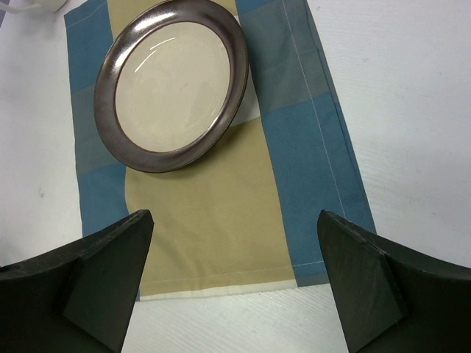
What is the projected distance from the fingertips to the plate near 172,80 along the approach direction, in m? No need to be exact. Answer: 0.25
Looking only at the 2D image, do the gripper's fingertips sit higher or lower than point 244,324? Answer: higher
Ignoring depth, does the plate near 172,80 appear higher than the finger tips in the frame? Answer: yes
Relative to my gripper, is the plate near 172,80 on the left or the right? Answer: left
